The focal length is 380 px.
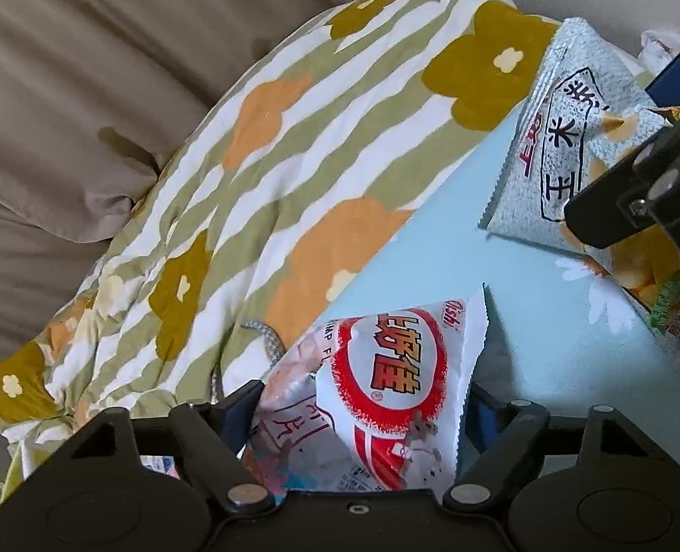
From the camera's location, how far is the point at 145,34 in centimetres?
86.6

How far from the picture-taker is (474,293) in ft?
0.551

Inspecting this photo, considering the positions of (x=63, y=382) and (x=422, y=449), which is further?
(x=63, y=382)

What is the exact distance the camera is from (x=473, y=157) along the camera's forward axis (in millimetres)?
201

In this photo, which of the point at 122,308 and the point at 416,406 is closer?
the point at 416,406

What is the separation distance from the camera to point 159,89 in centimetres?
96.4

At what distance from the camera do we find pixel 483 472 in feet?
0.212

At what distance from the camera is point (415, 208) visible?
1.482 ft

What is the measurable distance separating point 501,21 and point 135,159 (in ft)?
3.446

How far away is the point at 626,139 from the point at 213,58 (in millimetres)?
1239

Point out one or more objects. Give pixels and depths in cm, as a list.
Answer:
- light blue daisy-print table (541, 343): 14.3 cm
- red-and-white Oishi snack bag (386, 377): 11.5 cm
- grey bag (566, 151): 11.9 cm

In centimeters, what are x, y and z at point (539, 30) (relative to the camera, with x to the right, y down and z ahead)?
(29.1, -37.9, 42.1)

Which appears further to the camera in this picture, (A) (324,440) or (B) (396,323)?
(B) (396,323)

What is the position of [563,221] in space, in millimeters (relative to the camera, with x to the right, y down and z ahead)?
(91, -24, 135)

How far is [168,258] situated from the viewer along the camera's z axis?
755 mm

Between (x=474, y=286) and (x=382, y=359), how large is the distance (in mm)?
76

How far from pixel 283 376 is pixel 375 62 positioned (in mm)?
674

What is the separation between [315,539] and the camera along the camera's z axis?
0.049 meters
